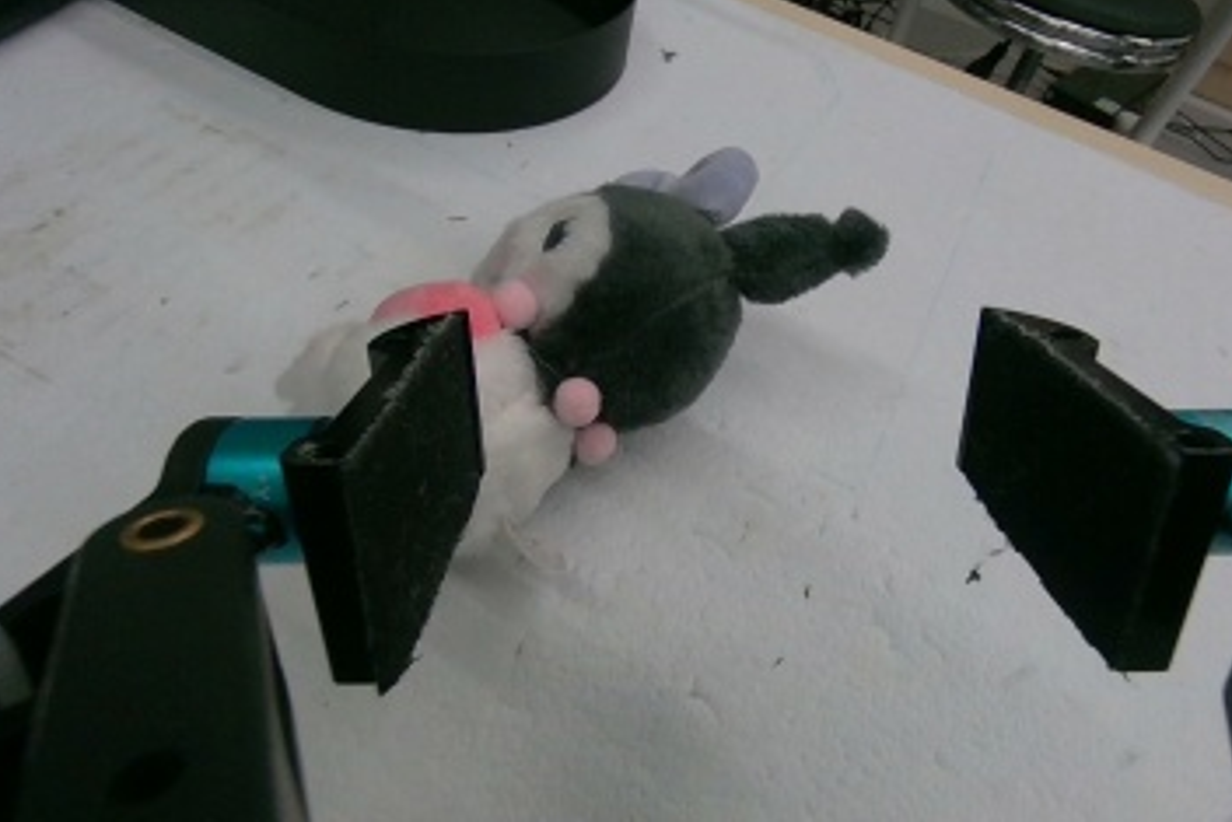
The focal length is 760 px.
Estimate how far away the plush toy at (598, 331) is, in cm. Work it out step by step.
True size: about 5.4 cm
Opposite edges: (515, 225), (666, 418)
Apparent size = sqrt((666 - 515)^2 + (418 - 225)^2) = 245 px
Depth = focal length * true size / apparent size = 760 * 5.4 / 245 = 16.8 cm
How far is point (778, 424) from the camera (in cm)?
21.1
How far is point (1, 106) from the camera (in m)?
0.238
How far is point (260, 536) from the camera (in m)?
0.077
